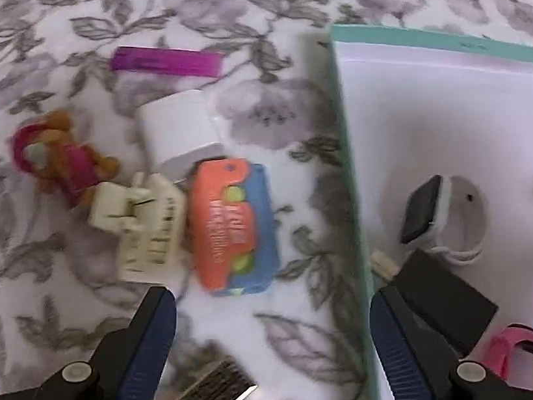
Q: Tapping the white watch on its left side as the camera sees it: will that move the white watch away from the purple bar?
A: Yes
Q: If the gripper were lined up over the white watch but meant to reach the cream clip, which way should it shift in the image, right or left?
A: Left
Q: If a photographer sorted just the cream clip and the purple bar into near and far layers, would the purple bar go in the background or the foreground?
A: The background
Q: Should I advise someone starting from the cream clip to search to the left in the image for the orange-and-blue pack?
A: No
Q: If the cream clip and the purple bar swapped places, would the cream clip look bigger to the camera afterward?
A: No
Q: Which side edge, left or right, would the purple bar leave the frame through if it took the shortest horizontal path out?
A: Left
